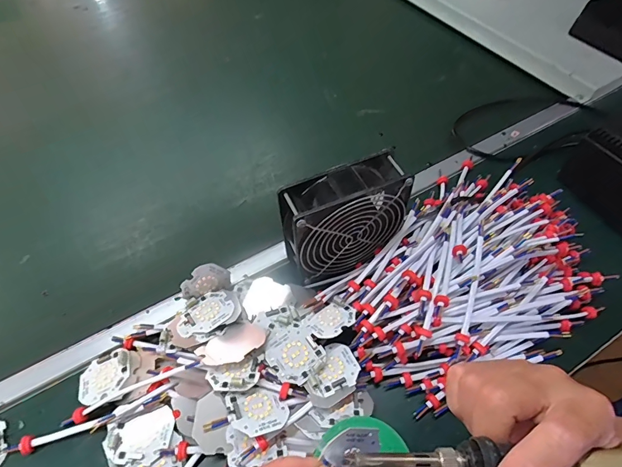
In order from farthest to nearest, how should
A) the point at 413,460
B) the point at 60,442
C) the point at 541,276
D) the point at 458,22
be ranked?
the point at 458,22 > the point at 541,276 > the point at 60,442 > the point at 413,460

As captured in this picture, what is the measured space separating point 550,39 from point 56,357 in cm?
87.6

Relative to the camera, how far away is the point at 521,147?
536 millimetres

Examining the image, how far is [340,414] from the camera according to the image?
32.7cm

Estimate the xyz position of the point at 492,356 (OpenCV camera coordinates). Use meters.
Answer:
(0.171, 0.116, 0.359)

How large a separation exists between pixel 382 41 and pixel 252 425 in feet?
2.629

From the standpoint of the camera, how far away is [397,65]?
2.629ft

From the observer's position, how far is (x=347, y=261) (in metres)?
0.407

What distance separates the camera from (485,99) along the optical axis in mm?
660

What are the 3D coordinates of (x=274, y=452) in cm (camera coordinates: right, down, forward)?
(-2.9, 18.0, 31.5)

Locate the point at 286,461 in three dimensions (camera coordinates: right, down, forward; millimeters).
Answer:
(-12, 116, 195)

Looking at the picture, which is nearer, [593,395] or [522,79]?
[593,395]

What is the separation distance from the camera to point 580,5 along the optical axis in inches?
24.78

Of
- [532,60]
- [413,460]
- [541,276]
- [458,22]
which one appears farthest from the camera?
[458,22]

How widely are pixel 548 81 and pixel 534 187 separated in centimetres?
19.7

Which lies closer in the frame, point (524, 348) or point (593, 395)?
point (593, 395)

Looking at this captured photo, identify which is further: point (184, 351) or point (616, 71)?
point (616, 71)

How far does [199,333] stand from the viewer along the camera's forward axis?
363 millimetres

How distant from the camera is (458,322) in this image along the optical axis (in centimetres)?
35.7

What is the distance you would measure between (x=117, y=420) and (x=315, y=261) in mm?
219

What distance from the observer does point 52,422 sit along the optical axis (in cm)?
34.5

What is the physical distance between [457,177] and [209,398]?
0.385m

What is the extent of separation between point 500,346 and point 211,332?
0.273m
